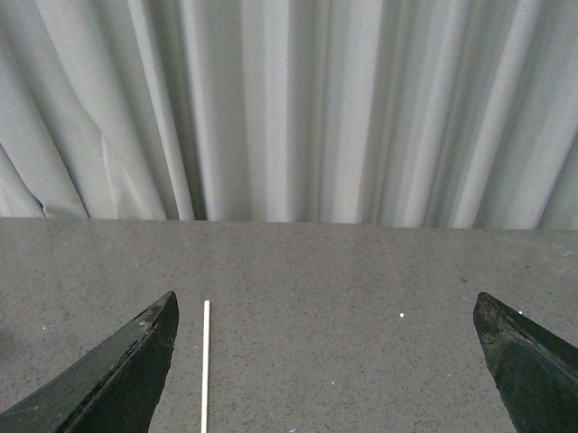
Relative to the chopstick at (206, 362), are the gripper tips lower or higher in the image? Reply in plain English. The gripper tips are higher in the image.
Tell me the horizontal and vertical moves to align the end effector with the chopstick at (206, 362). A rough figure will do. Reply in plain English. Needs 105mm to the left and 281mm down to point at the chopstick at (206, 362).
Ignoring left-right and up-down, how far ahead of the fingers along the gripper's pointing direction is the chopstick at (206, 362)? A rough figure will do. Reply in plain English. That'd be 202mm.
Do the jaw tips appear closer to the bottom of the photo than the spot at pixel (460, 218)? Yes.
